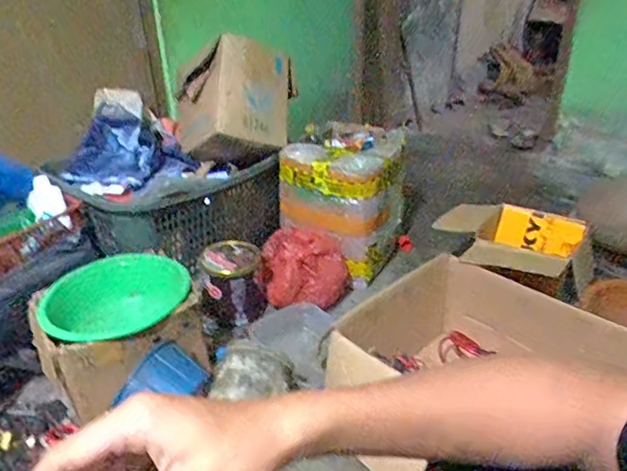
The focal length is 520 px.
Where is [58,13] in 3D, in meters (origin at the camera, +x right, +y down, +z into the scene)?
(-0.642, -0.559, 1.316)

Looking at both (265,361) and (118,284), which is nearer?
(265,361)

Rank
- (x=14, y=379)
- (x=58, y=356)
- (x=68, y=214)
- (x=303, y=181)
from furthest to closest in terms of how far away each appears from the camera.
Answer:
(x=303, y=181) > (x=68, y=214) > (x=14, y=379) > (x=58, y=356)

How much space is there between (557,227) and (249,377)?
77.7 centimetres

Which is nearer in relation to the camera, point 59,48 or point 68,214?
point 68,214

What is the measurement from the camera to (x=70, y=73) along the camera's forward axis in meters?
1.35

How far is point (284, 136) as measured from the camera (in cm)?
130.1

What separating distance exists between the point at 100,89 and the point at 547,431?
4.501ft

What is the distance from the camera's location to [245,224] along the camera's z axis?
1341mm

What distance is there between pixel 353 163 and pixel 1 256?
0.78m

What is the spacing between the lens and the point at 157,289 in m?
1.04

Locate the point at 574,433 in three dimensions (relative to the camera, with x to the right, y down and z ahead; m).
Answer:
(0.163, 0.124, 0.328)

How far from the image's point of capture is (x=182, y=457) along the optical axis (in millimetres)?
262

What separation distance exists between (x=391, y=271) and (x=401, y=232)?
0.10m

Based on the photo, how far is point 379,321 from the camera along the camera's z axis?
107.3cm

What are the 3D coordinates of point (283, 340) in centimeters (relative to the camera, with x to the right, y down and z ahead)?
(-7.2, 25.3, 126.5)

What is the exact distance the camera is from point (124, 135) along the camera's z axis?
1.36m

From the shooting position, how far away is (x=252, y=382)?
0.90 metres

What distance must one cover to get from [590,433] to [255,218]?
1.08m

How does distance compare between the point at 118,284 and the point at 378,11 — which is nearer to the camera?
the point at 118,284

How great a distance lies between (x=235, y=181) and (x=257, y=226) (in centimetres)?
13.1

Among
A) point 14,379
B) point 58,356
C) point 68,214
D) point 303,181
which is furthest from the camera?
point 303,181

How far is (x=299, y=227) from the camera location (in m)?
1.34
